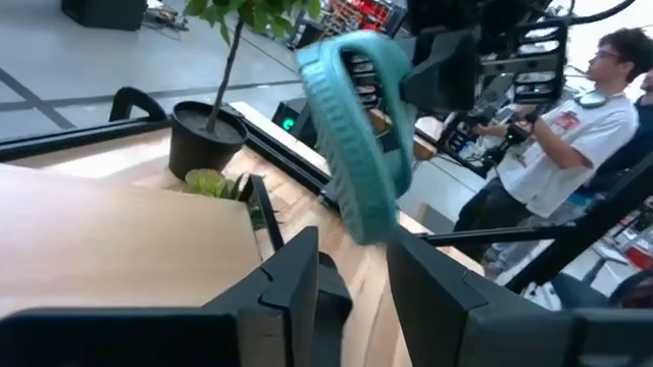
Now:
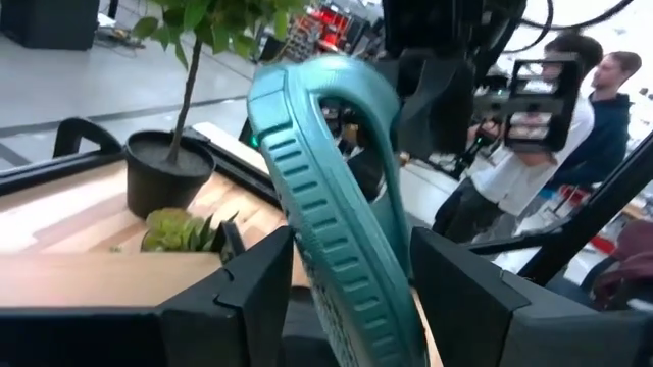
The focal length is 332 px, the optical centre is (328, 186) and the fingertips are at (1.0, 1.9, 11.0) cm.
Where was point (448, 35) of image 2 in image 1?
[456, 11]
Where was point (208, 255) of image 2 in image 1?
[237, 203]
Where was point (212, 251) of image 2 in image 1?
[241, 200]
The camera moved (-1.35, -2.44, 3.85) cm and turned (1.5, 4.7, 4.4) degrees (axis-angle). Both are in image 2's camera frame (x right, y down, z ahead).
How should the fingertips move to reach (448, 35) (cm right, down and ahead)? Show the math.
Match in image 1: (456, 11)
Lens distortion: small
With the camera's turn undone = (456, 11) rotated by (-1.5, -4.7, -4.4) degrees = (411, 18)
Shift in x = 411 - 448 = -37 px
Pixels from centre = 411 - 328 = 83 px
Depth = (focal length · move right - pixels from centre · move ahead) / shift = (332 · (-1.35) - 83 · 3.85) / (-37) = (-448.2 - 319.55) / (-37) = -767.75 / (-37) = 20.8 cm
Right of the camera ≈ 7.6 cm
Down from the camera ≈ -9.6 cm
From the fingertips = (right, down, depth) - fingertips = (7.6, -9.6, 20.8) - (1.0, 1.9, 11.0) = (6.6, -11.5, 9.8) cm
Between the fingers? no
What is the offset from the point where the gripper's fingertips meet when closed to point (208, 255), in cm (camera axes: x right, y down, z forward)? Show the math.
Match in image 1: (237, 203)
Lens distortion: small
With the camera's turn undone = (237, 203) rotated by (-1.5, -4.7, -4.4) degrees = (209, 220)
Shift in y = 220 - 255 = -35 px
Pixels from centre = 220 - 186 = 34 px
Depth = (focal length · move down - pixels from centre · move ahead) / shift = (332 · (-2.44) - 34 · 3.85) / (-35) = (-810.08 - 130.9) / (-35) = -940.98 / (-35) = 26.9 cm
Right of the camera = (x - centre x) · depth / focal length = (208 - 328) · 26.9 / 332 = -9.7 cm
Down from the camera = (y - centre y) · depth / focal length = (255 - 186) · 26.9 / 332 = 5.6 cm
From the fingertips = (right, down, depth) - fingertips = (-9.7, 5.6, 26.9) - (1.0, 1.9, 11.0) = (-10.7, 3.7, 15.9) cm
Between the fingers? no
